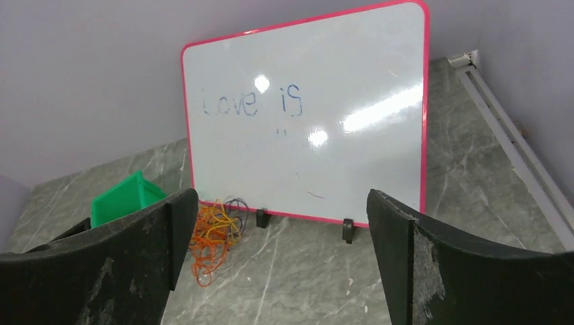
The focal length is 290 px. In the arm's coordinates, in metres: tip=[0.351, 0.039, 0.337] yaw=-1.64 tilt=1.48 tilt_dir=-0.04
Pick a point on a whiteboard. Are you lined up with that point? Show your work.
Whiteboard: pixel (305, 88)
Where the gripper would land if it went straight down: (363, 303)
Error right in the picture ≈ -0.027 m
Error up in the picture ≈ 0.267 m
Picture right, in the arm's axes = (cos(yaw), sin(yaw)) = (cos(-1.64), sin(-1.64)) = (-0.069, -0.998)
Picture up, in the arm's axes = (-sin(yaw), cos(yaw)) = (0.998, -0.069)
Move = error right × picture right + error up × picture up = -0.027 × (-0.069, -0.998) + 0.267 × (0.998, -0.069) = (0.268, 0.009) m
Goal = tip + move = (0.351, 0.039) + (0.268, 0.009) = (0.619, 0.048) m
Distance to move = √(0.268² + 0.009²) = 0.268 m
Lined up (within 0.02 m)? 0.268 ≥ 0.02, so no
